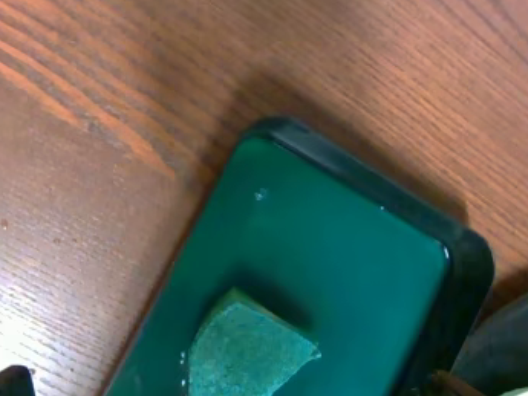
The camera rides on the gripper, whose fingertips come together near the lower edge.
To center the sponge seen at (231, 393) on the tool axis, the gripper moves 3 mm right and 144 mm down.
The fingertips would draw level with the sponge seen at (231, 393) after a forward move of 142 mm.
